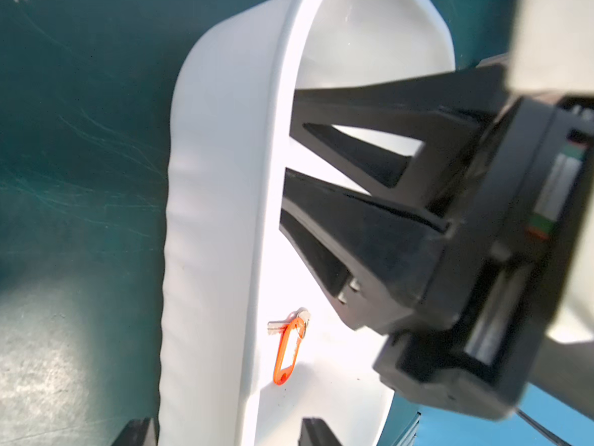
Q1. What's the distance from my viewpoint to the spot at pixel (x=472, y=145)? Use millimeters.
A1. 120 mm

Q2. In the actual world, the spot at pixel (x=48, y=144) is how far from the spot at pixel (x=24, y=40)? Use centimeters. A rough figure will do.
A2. 3 cm

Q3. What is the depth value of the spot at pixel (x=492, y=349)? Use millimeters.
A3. 95 mm

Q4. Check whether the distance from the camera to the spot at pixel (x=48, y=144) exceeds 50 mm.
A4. Yes

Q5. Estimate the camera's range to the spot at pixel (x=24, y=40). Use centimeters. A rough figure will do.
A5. 8 cm

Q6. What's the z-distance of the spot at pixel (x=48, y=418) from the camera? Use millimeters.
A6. 112 mm

